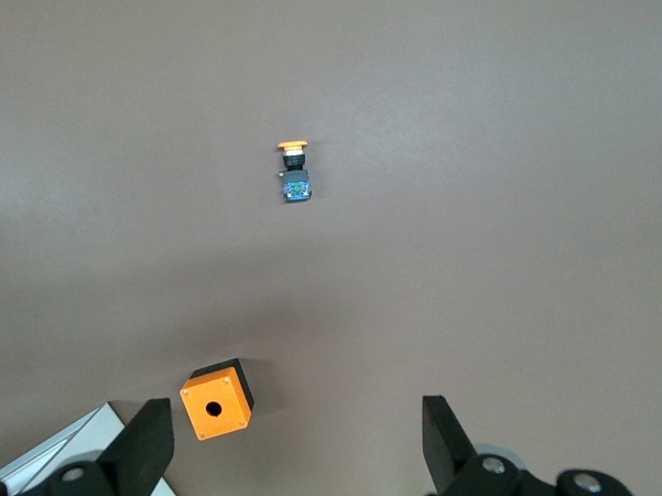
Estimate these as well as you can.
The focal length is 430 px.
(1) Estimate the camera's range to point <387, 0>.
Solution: 551 mm
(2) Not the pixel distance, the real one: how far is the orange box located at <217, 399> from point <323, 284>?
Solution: 211 mm
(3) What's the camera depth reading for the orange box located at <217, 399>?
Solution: 568 mm
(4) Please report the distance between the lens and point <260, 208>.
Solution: 591 mm
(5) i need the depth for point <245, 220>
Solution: 593 mm
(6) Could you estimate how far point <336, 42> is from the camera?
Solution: 559 mm
